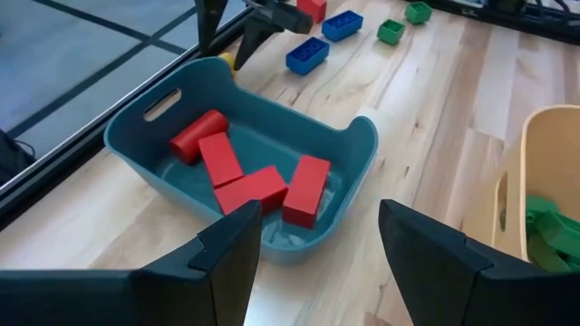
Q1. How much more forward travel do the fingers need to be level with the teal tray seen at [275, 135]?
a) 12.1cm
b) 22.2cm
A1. b) 22.2cm

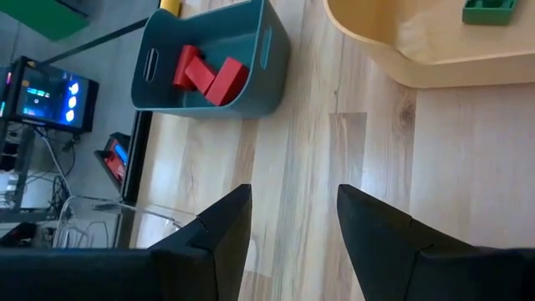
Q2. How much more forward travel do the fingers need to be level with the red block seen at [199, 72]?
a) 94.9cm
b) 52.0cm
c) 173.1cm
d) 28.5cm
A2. d) 28.5cm

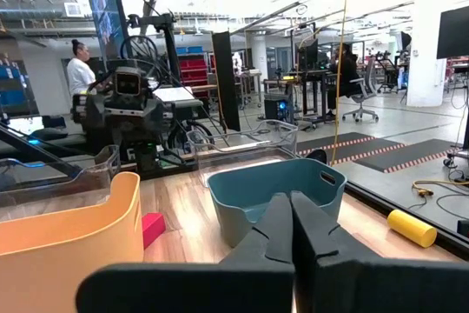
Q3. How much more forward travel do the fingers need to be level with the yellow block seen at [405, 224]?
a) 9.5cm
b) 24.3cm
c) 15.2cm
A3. b) 24.3cm

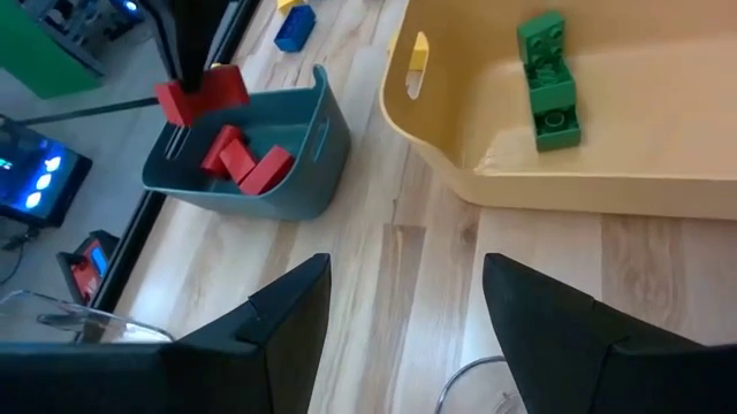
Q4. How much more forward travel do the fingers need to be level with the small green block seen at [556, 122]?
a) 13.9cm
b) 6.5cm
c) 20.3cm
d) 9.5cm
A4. c) 20.3cm

